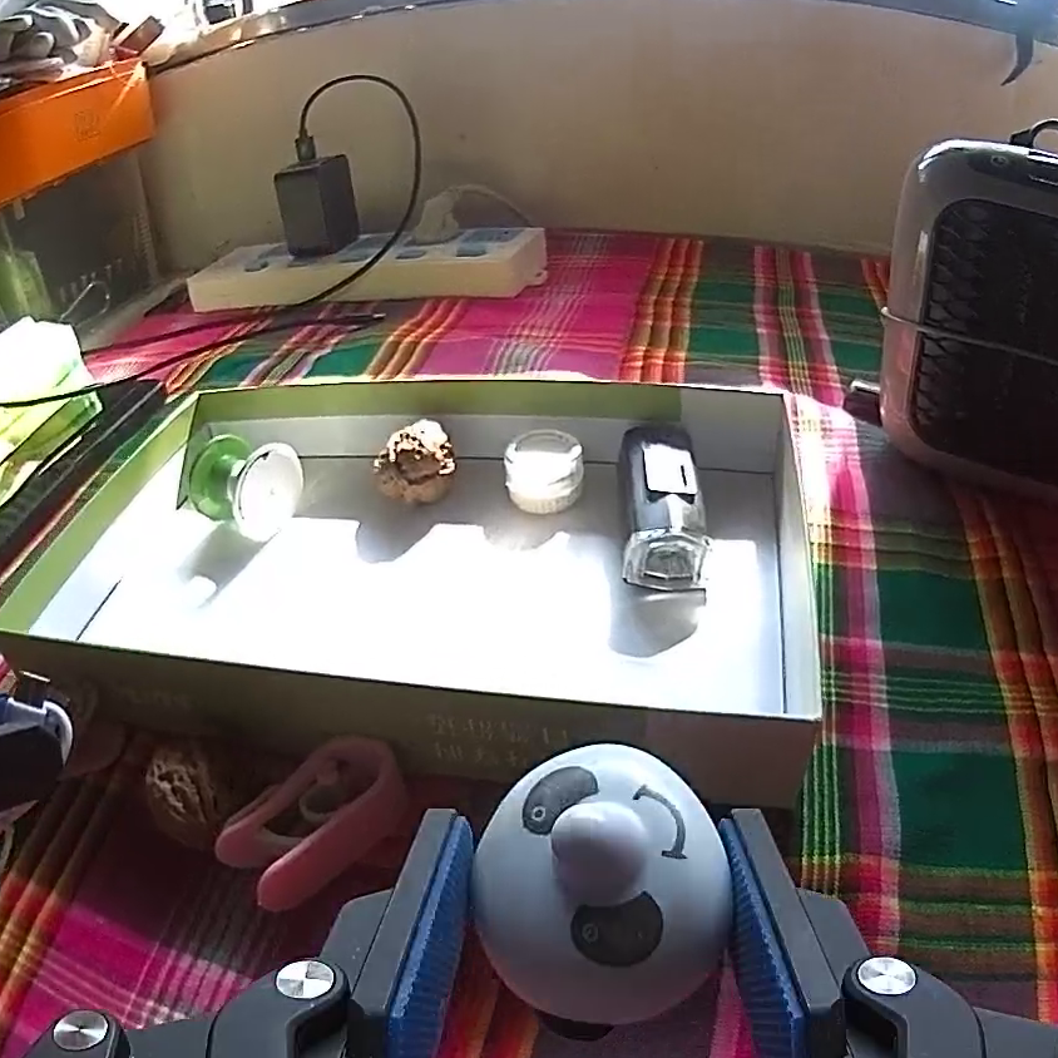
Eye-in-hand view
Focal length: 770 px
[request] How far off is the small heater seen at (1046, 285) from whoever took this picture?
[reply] 20.6 centimetres
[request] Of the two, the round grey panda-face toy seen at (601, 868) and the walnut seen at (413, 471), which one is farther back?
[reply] the walnut
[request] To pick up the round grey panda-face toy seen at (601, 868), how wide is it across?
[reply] 3.8 centimetres
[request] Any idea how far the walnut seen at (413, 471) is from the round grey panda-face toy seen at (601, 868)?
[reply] 18.9 centimetres
